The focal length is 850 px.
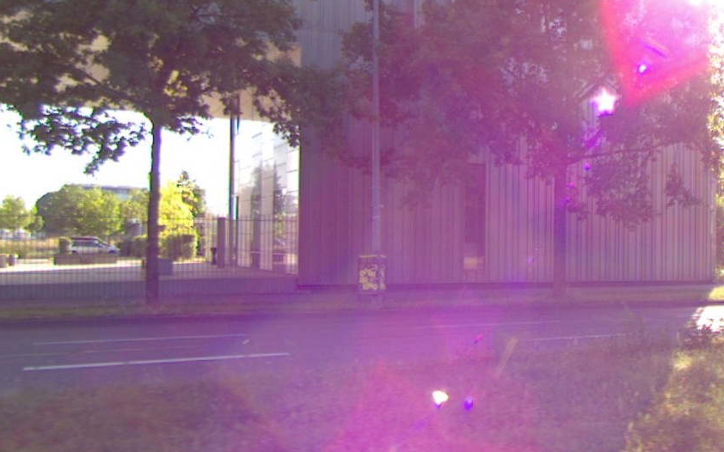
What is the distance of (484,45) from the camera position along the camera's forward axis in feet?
62.1

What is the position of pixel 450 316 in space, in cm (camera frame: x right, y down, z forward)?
(166, 162, 1575)

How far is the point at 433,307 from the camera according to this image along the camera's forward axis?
18883mm

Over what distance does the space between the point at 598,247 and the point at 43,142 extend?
60.8 feet

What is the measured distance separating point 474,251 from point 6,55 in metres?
15.5

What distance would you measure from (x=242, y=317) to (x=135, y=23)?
5313 mm

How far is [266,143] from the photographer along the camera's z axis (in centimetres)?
2993

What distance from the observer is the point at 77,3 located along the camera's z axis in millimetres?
17008

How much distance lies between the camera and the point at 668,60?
1892 cm

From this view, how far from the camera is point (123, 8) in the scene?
16.3 metres

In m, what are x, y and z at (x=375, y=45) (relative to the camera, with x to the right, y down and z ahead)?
(0.34, -3.83, 19.15)

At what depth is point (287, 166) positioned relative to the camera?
27.1 metres

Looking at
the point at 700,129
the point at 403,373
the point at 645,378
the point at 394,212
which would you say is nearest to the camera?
the point at 645,378

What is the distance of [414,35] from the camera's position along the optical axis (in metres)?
19.7

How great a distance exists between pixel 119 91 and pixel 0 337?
6.57 m

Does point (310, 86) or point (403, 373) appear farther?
point (310, 86)

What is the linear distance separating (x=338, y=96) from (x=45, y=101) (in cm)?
585

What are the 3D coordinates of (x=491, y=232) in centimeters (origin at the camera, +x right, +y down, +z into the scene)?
(437, 22, 2853)

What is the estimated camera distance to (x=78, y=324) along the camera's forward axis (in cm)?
1558

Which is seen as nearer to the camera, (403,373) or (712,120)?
(403,373)

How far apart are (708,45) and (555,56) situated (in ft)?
12.9

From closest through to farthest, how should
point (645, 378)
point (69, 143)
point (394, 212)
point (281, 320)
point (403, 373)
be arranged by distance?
point (645, 378), point (403, 373), point (281, 320), point (69, 143), point (394, 212)

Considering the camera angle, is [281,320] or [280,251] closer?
[281,320]
